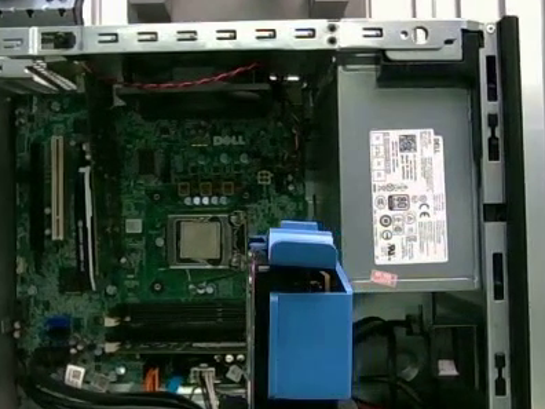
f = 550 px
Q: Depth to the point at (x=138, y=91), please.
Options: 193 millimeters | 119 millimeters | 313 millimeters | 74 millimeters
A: 313 millimeters
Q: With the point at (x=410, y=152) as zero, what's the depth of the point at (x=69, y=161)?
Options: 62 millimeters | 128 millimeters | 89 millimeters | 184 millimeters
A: 128 millimeters
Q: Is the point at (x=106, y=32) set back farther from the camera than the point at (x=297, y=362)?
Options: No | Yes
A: Yes
